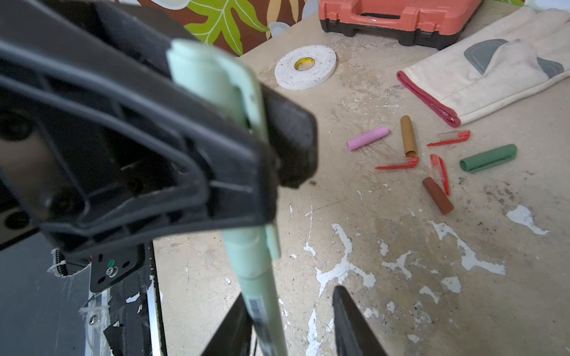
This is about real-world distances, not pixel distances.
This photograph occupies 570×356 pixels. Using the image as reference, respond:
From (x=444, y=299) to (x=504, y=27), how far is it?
39.8 centimetres

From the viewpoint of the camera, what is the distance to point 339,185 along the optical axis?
0.942 feet

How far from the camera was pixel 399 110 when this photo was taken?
0.32m

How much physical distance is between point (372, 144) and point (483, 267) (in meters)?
0.17

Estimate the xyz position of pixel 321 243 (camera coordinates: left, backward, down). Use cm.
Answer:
(-4.3, -25.6, 7.0)

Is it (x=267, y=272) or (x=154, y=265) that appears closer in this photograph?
(x=267, y=272)

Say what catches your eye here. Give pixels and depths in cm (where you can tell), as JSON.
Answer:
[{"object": "pale green pen", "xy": [261, 302], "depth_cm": 7.5}, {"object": "pale green cap", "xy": [212, 80]}]

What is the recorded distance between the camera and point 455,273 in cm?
20.7

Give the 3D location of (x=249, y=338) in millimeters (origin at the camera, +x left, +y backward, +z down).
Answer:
(14, -90, 60)

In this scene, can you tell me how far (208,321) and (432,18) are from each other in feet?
1.65

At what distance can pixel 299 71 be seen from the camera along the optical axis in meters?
0.42

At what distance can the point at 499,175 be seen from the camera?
9.43 inches

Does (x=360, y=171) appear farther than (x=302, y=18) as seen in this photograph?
No

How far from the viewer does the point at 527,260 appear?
0.645 ft

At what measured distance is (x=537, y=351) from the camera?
168 millimetres

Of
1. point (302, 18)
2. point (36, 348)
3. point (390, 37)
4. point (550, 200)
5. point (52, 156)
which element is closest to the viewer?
point (52, 156)

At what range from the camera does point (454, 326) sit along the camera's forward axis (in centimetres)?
18.8

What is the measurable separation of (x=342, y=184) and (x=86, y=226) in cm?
25.6
